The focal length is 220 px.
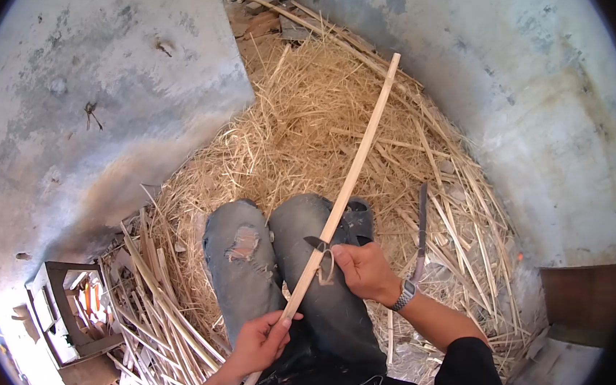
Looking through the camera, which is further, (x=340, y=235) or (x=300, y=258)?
(x=340, y=235)

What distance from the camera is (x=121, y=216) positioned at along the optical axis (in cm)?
74.2

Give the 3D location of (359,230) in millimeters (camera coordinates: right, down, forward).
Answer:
(177, 131, 755)

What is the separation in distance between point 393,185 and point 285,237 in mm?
580

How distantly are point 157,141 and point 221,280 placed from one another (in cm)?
57.2

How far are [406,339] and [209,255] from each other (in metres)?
0.856

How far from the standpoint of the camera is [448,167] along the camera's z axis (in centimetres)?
81.6

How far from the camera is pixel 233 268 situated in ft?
1.019

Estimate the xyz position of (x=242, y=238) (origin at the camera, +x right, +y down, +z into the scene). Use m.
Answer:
(-0.097, 0.069, 0.316)

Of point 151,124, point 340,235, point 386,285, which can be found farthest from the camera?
point 151,124

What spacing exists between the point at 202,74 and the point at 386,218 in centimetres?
79.3

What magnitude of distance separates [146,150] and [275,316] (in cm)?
67.7

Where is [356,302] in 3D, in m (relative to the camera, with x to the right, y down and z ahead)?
(0.088, 0.197, 0.361)

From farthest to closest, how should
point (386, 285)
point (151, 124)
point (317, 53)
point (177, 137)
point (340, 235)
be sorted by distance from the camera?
point (317, 53) > point (177, 137) > point (151, 124) > point (340, 235) > point (386, 285)

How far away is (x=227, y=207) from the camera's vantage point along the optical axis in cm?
35.0

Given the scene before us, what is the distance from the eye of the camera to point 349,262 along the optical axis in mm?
322

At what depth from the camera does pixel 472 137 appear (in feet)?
2.620

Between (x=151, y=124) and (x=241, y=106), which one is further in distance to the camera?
(x=241, y=106)

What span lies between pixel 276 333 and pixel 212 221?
0.204 metres

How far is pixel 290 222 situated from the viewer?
0.345m

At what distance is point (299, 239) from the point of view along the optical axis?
1.094 feet

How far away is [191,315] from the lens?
0.733m

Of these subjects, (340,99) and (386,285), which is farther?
(340,99)
